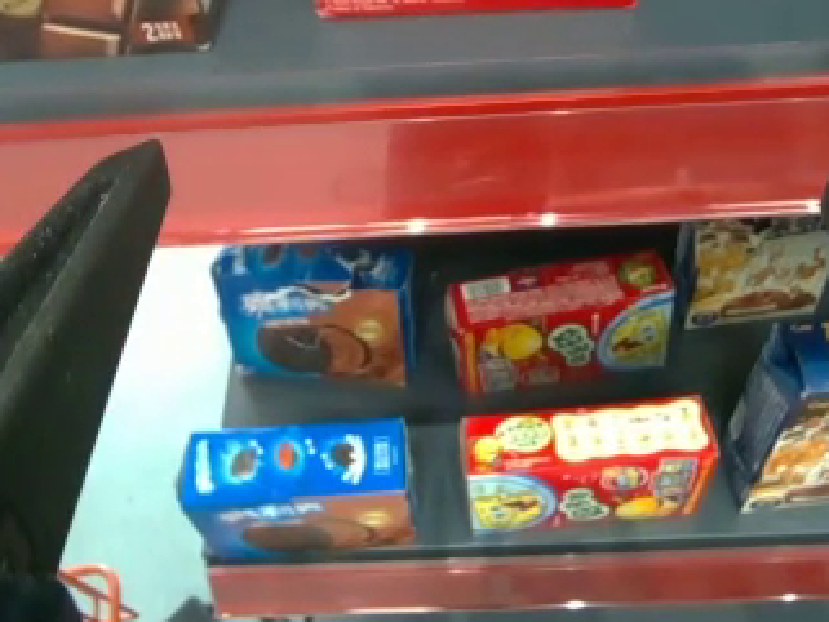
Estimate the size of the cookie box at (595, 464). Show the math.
Real size ≈ 12.9 cm
Opposite edges: (464, 476), (717, 454)
Size in the image = √((717 - 464)² + (476 - 454)²) = 254 px
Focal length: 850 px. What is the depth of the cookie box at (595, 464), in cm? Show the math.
Distance = focal length · real size / size in the image = 850 · 12.9 / 254 = 43.2 cm
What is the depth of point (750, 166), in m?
0.218
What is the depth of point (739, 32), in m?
0.214
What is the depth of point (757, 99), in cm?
20.9
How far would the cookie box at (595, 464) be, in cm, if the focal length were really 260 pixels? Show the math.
Distance = focal length · real size / size in the image = 260 · 12.9 / 254 = 13.2 cm
